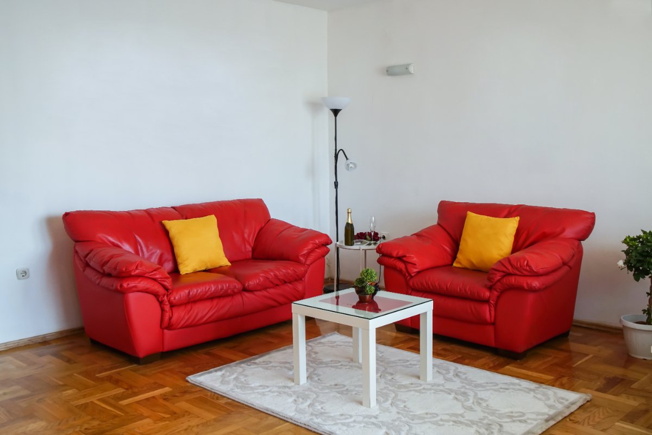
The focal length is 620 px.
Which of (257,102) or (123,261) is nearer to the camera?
(123,261)

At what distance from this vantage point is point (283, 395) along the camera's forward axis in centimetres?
342

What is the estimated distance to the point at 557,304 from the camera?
414 centimetres

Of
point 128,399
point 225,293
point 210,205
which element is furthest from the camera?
point 210,205

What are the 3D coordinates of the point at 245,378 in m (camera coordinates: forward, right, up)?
(3.69, -0.48, -0.95)

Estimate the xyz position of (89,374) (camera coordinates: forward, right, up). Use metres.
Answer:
(3.82, -1.45, -0.97)

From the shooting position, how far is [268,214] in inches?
216

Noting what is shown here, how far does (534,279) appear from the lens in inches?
151

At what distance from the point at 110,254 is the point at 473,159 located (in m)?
3.05

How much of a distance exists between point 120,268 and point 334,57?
3463mm

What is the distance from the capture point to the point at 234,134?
5656 mm

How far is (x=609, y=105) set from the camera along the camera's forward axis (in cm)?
451

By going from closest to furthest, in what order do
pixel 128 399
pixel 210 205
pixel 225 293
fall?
pixel 128 399
pixel 225 293
pixel 210 205

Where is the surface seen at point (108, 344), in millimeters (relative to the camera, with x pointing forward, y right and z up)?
(4195, -1471, -858)

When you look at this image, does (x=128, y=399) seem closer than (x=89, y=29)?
Yes

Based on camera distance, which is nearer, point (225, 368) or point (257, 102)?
point (225, 368)

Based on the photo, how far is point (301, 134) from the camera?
6215mm

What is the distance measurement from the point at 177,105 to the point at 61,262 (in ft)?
5.20

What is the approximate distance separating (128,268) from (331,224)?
299 centimetres

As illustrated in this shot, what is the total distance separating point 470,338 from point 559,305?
0.64m

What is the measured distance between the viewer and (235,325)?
4438 mm

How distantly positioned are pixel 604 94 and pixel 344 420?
3.08 m

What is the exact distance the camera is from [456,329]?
423 cm
